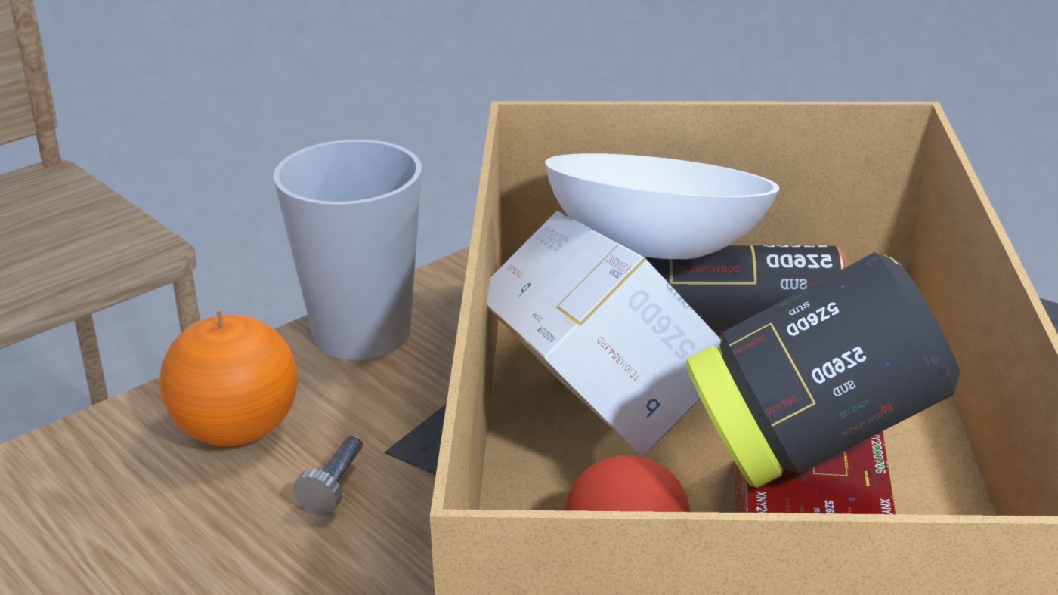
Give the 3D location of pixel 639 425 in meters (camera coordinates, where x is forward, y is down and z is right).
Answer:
(0.684, 0.060, 0.052)

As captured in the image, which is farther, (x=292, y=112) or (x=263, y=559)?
(x=292, y=112)

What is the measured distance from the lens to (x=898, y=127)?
33.57 inches

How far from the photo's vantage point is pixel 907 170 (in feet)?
2.843

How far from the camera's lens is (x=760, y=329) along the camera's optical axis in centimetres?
58.7

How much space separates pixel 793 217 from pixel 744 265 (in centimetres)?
8.1

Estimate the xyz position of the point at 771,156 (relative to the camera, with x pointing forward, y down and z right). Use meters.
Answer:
(0.865, -0.083, 0.143)

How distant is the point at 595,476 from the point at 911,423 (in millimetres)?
217

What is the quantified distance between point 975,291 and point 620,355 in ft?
0.669

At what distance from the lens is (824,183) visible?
873 millimetres

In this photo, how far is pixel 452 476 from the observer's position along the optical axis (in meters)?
0.574

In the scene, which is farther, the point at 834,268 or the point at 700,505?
the point at 834,268

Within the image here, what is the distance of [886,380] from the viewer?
1.866ft

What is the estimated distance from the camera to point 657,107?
85.2cm

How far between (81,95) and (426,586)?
124.45 inches

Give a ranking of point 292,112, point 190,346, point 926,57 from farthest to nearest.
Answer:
point 926,57
point 292,112
point 190,346

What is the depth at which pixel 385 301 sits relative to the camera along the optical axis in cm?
82.5
